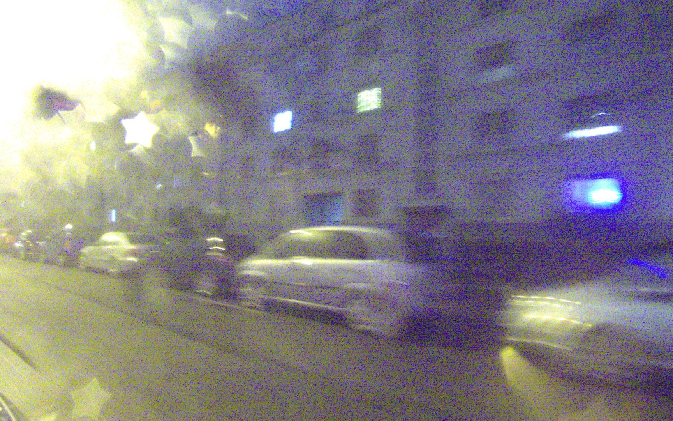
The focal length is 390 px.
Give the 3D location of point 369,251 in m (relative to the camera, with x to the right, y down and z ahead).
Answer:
(0.48, 0.58, 5.68)

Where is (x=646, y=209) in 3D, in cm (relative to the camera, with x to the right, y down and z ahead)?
(1100, -2, 1440)

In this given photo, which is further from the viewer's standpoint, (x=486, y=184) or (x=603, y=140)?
(x=486, y=184)

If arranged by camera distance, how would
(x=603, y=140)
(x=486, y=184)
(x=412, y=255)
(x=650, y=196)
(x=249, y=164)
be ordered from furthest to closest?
(x=249, y=164), (x=486, y=184), (x=603, y=140), (x=650, y=196), (x=412, y=255)

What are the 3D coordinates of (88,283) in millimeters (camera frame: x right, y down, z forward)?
(-6603, 1880, 10000)

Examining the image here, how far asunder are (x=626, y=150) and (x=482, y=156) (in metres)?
5.09

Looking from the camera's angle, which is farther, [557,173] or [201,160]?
[201,160]

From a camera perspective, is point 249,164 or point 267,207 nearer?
point 267,207

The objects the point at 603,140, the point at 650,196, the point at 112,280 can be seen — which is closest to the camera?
the point at 112,280

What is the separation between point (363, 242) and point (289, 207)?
790 inches

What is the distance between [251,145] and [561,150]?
64.6ft

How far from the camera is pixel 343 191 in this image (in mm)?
22815

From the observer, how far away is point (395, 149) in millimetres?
20883

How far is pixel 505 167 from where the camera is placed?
1737cm

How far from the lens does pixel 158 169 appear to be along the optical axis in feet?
122

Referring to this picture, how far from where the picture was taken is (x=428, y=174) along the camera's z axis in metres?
23.0

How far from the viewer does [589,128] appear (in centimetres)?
1577

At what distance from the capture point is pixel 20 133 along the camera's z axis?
2352 cm

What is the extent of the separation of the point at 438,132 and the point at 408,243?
15334 millimetres

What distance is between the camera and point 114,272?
38.1ft

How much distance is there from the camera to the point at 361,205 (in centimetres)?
2221

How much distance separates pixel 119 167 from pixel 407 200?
36317 mm

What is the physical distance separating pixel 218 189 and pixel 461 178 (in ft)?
65.8
